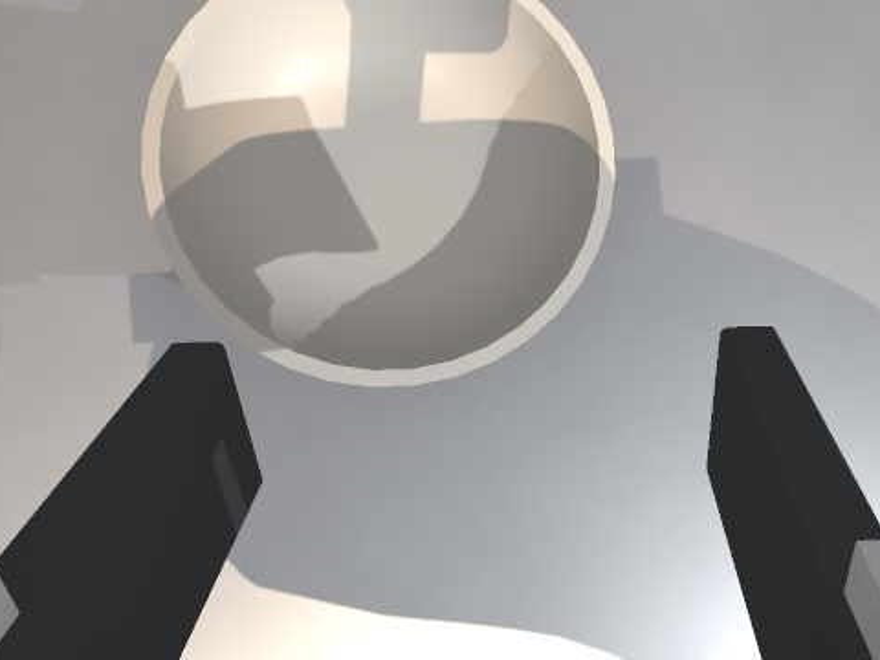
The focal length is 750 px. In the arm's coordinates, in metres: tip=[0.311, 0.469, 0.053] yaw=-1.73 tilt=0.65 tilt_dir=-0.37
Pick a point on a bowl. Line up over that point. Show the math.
Bowl: at (378, 178)
Going straight down, the gripper lands at: (462, 408)
Error right in the picture ~ -0.017 m
Error up in the picture ~ 0.048 m
Picture right, in the arm's axes = (cos(yaw), sin(yaw)) = (cos(-1.73), sin(-1.73)) = (-0.159, -0.987)
Picture up, in the arm's axes = (-sin(yaw), cos(yaw)) = (0.987, -0.159)
Move = error right * picture right + error up * picture up = -0.017 * (-0.159, -0.987) + 0.048 * (0.987, -0.159) = (0.050, 0.009) m
New position = tip + move = (0.311, 0.469) + (0.050, 0.009) = (0.361, 0.478) m
Length of the move = sqrt(0.050**2 + 0.009**2) = 0.051 m
Lined up before the move (within 0.02 m)? 0.051 >= 0.02, so no
